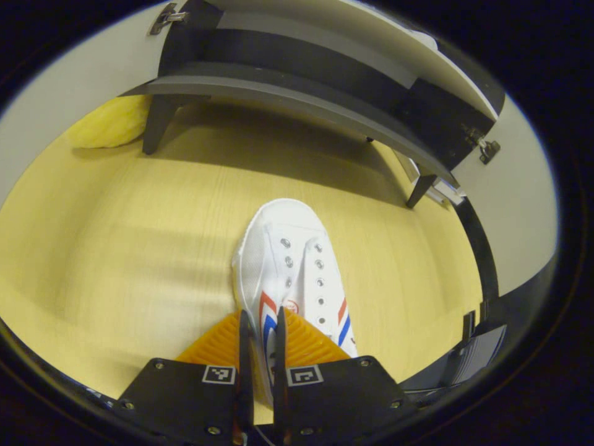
**From the camera, how far is the white canvas shoe at [294, 260] in centimeters? Tell me briefly.**
Its depth is about 15.4 cm.

**From the camera, how far is the pale wood-grain floor at [114, 248] in centimeters? Tell me briefly.**
Its depth is about 12.4 cm.

**From the camera, how far is the surface at [167, 140] in centimeters? Tell me briefly.**
Its depth is about 21.5 cm.

**From the camera, how far is the surface at [359, 321] in centimeters? Tell me briefly.**
Its depth is about 18.2 cm.

**From the camera, how far is the surface at [352, 156] in centimeters? Tell me briefly.**
Its depth is about 36.2 cm.

**From the camera, how far is the surface at [251, 269] in centimeters? Tell me briefly.**
Its depth is about 14.2 cm.

